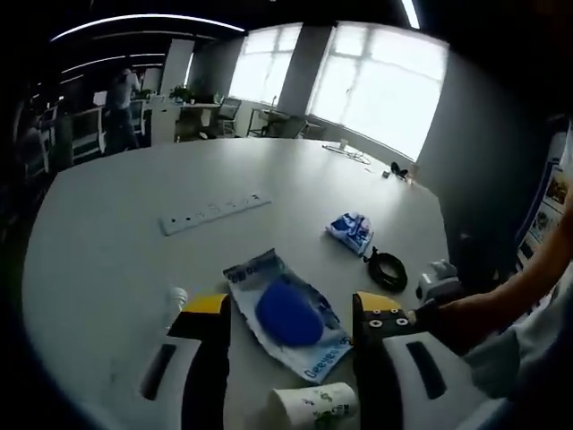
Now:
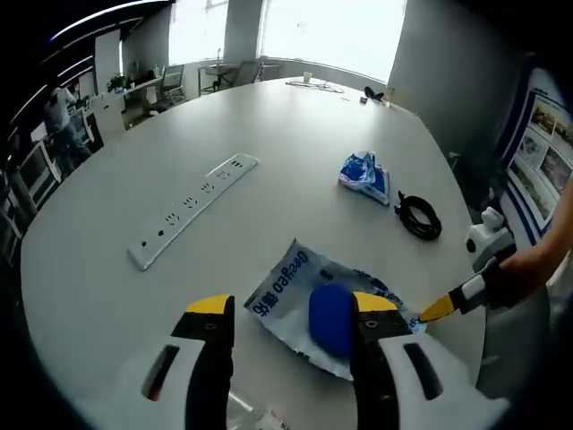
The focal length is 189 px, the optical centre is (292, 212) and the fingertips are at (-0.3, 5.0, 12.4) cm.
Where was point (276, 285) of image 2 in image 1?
[249, 269]
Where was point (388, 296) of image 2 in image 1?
[328, 312]
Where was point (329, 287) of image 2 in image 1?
[285, 288]
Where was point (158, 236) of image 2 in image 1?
[185, 219]
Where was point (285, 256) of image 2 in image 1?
[262, 255]
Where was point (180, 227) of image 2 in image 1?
[203, 221]
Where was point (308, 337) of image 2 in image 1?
[253, 310]
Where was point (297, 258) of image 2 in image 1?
[270, 260]
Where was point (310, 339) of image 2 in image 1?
[255, 311]
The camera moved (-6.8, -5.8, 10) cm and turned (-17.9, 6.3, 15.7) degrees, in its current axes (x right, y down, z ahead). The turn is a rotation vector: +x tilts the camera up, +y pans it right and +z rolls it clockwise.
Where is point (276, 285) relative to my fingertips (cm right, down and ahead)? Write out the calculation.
Match in image 1: (249, 269)
Lens distortion: small
With the camera's turn undone = (249, 269) rotated by (17.9, -6.3, -15.7) degrees = (238, 222)
Disparity in y = 222 − 285 = -63 px
Pixels from centre = 222 − 212 = 10 px
Depth = (focal length × move down − pixels from centre × move ahead) ÷ disparity = (189 × (-5.8) − 10 × 10) ÷ (-63) = (-1096.2 − 100) ÷ (-63) = -1196.2 ÷ (-63) = 19.0 cm
Right of the camera ≈ -1.7 cm
Down from the camera ≈ 7.7 cm
Offset = (right, down, depth) − fingertips = (-1.7, 7.7, 19.0) − (-0.3, 5.0, 12.4) = (-1.4, 2.7, 6.6) cm
Between the fingers? no
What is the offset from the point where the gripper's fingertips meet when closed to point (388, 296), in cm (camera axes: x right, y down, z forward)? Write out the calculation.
Match in image 1: (328, 312)
Lens distortion: too large to triangulate
Depth by eye ≈ 20.4 cm
Right of the camera ≈ 12.4 cm
Down from the camera ≈ 10.8 cm
Offset = (right, down, depth) − fingertips = (12.4, 10.8, 20.4) − (-0.3, 5.0, 12.4) = (12.7, 5.8, 8.0) cm
Between the fingers? no
